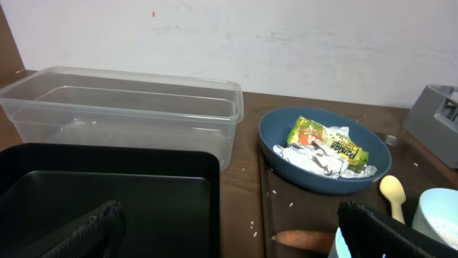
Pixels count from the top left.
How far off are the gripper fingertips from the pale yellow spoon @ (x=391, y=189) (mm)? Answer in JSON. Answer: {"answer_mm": 339}
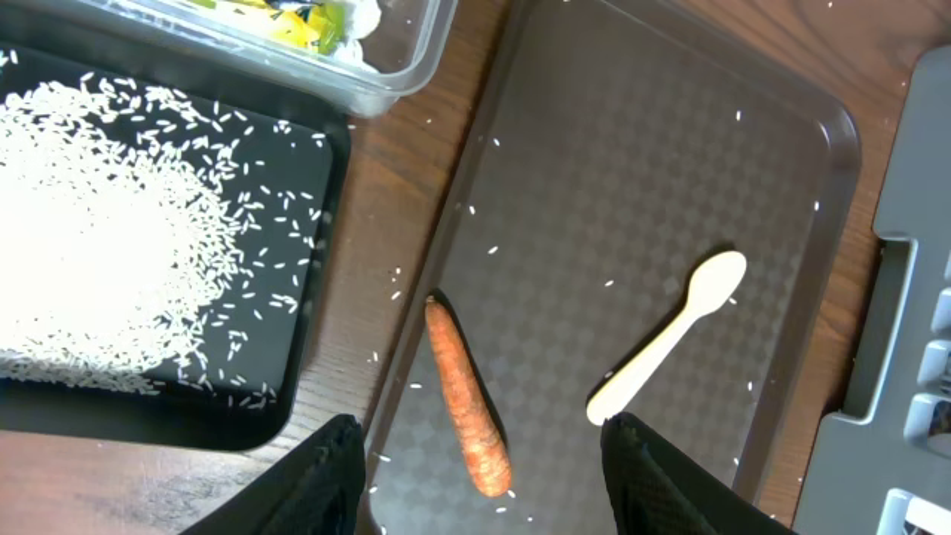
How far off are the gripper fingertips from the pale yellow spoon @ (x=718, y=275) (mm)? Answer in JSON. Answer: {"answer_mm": 316}
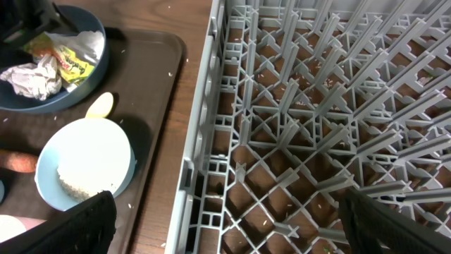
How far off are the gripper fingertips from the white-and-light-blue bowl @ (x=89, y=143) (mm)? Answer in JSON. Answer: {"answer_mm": 295}
